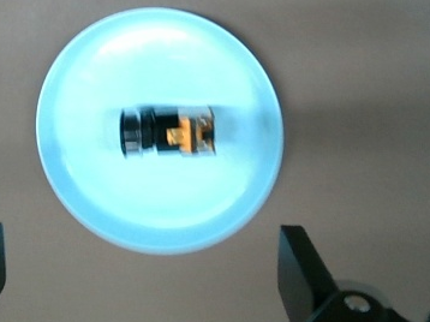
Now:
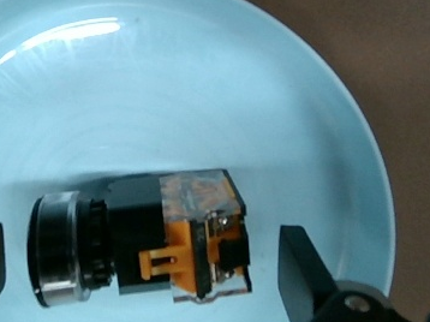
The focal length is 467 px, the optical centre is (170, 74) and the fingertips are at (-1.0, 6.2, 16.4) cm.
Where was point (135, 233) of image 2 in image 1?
[165, 124]
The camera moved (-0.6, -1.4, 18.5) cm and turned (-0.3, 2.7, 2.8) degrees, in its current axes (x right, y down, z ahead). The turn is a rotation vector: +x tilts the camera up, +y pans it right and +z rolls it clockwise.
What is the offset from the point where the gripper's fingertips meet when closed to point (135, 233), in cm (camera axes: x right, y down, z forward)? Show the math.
Match in image 1: (165, 124)
Lens distortion: small
Without the rotation = (165, 124) rotated by (0.3, -2.7, -2.8) degrees = (145, 122)
Shift in y = 122 − 233 = -111 px
Pixels from centre = 122 − 74 = 48 px
Depth = (focal length × move down − pixels from centre × move ahead) / shift = (467 × (-1.4) − 48 × 18.5) / (-111) = (-653.8 − 888) / (-111) = -1541.8 / (-111) = 13.9 cm
Right of the camera = (x − centre x) × depth / focal length = (135 − 170) × 13.9 / 467 = -1.0 cm
Down from the camera = (y − centre y) × depth / focal length = (233 − 74) × 13.9 / 467 = 4.7 cm
Offset = (right, down, depth) − fingertips = (-1.0, 4.7, 13.9) − (-1.0, 6.2, 16.4) = (0.0, -1.5, -2.5) cm
Between the fingers? maybe
